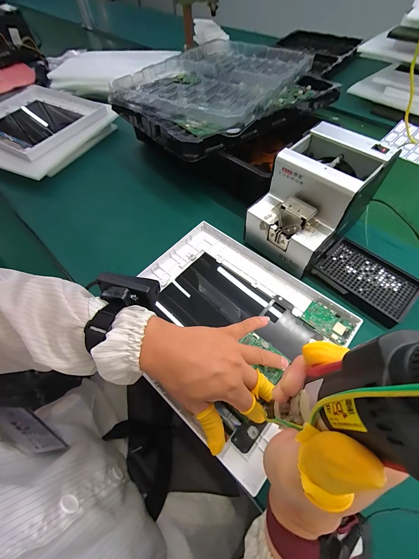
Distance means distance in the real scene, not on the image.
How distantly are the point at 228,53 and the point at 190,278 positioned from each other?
0.910 meters

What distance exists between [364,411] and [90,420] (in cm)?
52.1

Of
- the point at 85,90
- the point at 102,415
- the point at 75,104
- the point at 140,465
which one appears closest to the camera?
the point at 140,465

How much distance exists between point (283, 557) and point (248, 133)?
22.84 inches

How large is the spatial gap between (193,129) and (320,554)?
62.0cm

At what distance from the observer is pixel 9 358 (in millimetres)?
266

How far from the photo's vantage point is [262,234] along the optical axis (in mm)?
392

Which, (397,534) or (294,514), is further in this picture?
(397,534)

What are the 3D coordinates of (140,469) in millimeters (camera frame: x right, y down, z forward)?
(-122, 336, 426)

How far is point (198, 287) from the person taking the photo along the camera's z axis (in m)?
1.335

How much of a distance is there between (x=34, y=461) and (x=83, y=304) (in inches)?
7.37

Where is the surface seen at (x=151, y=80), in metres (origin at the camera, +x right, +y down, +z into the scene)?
(-0.157, -0.540, 0.653)

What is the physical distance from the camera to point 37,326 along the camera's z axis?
0.246 metres

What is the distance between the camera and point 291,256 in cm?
37.6

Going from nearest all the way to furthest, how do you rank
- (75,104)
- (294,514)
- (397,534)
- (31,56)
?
(294,514) < (397,534) < (75,104) < (31,56)

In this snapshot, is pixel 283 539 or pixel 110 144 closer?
pixel 283 539

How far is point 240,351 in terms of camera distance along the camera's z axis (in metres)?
0.269

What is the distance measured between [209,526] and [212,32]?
155.9 cm

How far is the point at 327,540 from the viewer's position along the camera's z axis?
5.88 inches

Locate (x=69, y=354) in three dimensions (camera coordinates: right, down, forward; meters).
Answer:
(-0.141, 0.076, 0.244)

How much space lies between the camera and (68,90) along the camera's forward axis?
98.1 cm

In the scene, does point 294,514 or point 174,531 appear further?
point 174,531

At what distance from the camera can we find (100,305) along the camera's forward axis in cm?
26.4
